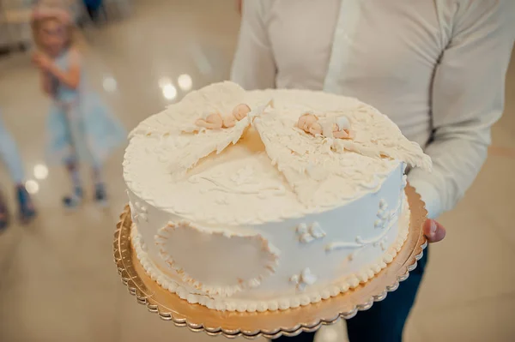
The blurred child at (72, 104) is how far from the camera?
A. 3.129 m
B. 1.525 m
A

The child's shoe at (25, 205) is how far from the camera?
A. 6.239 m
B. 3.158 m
B

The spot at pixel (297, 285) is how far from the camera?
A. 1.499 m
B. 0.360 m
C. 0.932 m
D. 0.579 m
A

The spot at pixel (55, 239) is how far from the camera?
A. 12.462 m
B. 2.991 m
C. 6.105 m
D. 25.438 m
B

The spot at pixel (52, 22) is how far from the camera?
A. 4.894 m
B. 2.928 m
B

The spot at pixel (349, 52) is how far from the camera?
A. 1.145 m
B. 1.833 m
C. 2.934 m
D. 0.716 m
B

